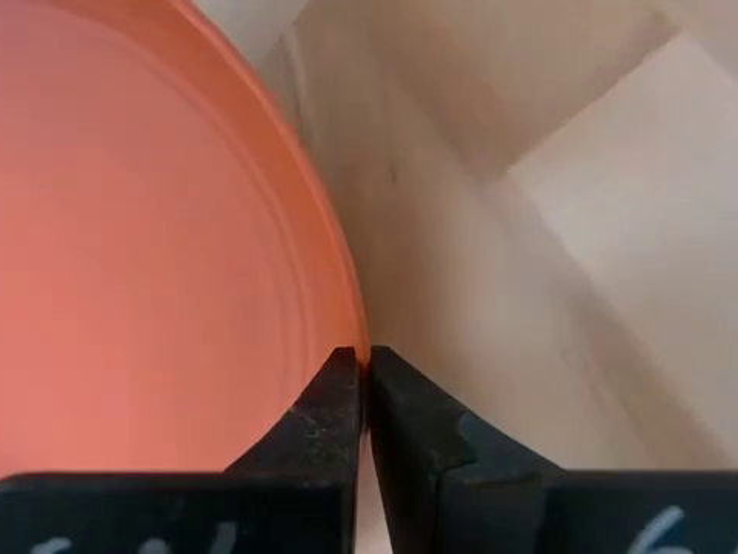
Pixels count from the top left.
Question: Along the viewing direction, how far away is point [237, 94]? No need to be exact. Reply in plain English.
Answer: The distance between the lens and point [237, 94] is 11 cm.

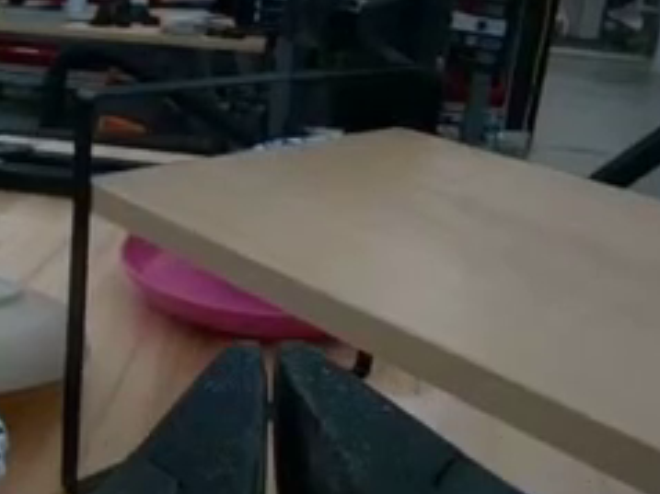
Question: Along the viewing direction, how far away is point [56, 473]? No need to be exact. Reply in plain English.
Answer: The distance between the lens and point [56, 473] is 40 cm.

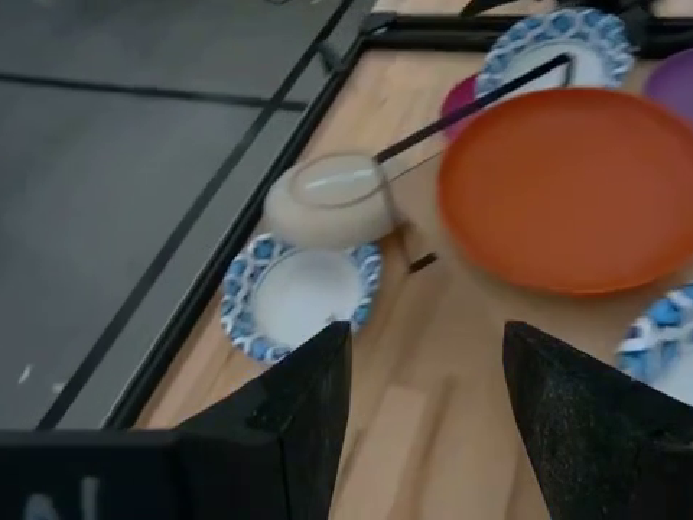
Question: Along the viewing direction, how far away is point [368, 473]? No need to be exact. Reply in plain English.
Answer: The distance between the lens and point [368, 473] is 42 cm.

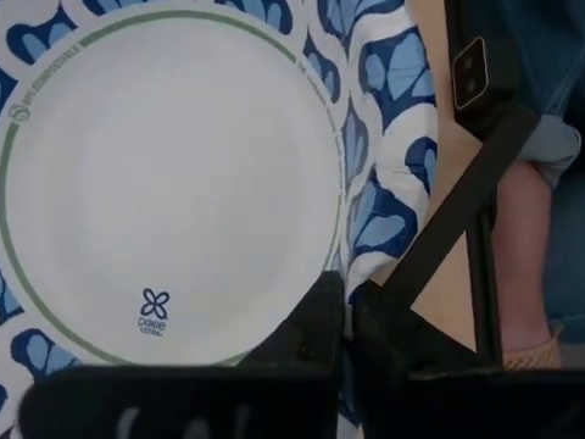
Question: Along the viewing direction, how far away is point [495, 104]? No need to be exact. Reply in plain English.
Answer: The distance between the lens and point [495, 104] is 31 cm.

